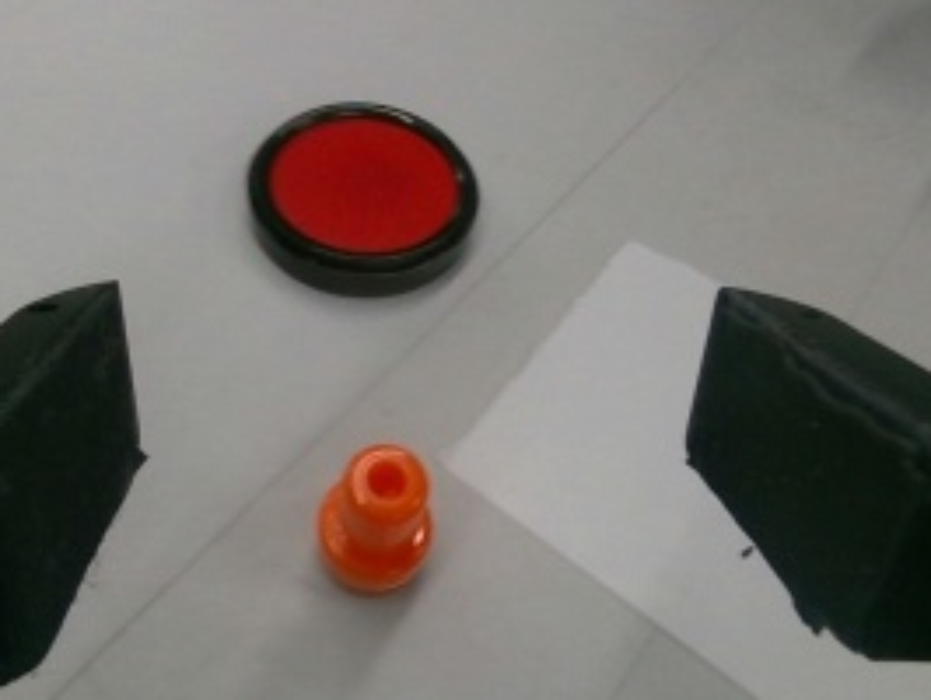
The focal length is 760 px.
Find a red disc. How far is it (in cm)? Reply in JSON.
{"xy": [365, 194], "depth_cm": 22.2}
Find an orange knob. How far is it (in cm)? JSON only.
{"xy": [372, 516], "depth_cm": 14.9}
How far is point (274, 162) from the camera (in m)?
0.225
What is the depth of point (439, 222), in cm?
21.8
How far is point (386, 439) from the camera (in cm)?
19.6
